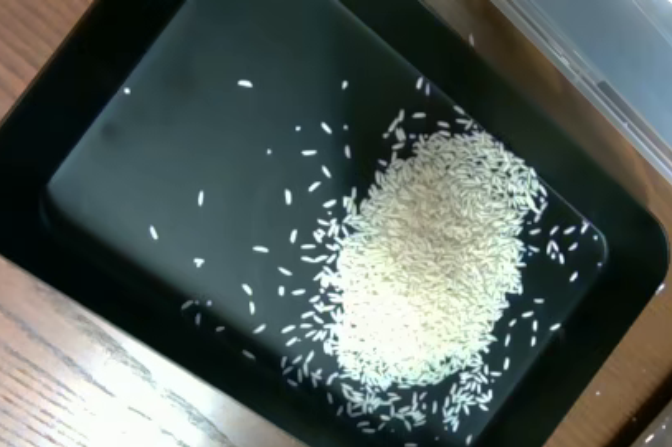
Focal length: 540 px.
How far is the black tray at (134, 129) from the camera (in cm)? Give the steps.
Physical size: about 27.5 cm
Opposite edges: (68, 40), (596, 369)
Apparent size = sqrt((596 - 68)^2 + (369 - 40)^2) = 622 px
Depth = focal length * physical size / apparent size = 540 * 27.5 / 622 = 23.9 cm
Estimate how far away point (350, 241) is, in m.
0.27
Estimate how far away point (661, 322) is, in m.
0.32
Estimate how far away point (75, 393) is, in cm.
25.9
